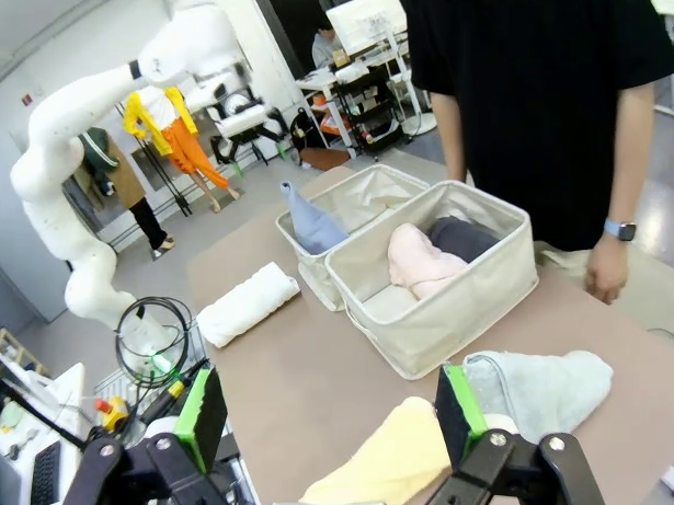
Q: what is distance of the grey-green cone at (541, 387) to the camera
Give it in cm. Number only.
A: 35.0
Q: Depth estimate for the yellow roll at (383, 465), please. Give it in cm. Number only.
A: 42.9
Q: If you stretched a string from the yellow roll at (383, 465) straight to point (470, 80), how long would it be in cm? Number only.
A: 58.4
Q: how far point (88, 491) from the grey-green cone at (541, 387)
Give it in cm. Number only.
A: 39.5
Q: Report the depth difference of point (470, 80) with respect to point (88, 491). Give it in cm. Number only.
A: 51.8
